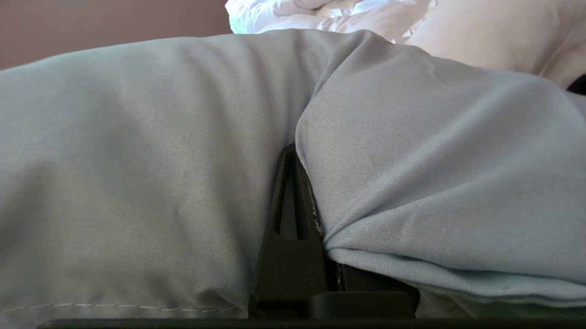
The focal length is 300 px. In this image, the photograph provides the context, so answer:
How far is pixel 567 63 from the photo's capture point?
75.0 centimetres

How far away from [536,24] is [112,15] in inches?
87.68

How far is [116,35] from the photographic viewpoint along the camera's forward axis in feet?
6.388

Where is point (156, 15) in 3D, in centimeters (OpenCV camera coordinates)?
(-96.4, -105.7, 203.8)

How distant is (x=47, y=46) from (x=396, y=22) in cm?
203.6

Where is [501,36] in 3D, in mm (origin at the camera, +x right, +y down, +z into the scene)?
(495, -311, 694)

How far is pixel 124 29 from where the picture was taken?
196.1 cm

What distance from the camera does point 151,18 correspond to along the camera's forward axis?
6.655 feet

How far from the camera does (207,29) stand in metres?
2.270

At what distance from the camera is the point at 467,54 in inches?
26.38

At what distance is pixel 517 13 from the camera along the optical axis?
0.741m

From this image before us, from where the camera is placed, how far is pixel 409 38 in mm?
797

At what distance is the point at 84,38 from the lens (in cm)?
185.8

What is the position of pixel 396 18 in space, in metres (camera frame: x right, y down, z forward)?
(0.312, -0.454, 0.890)
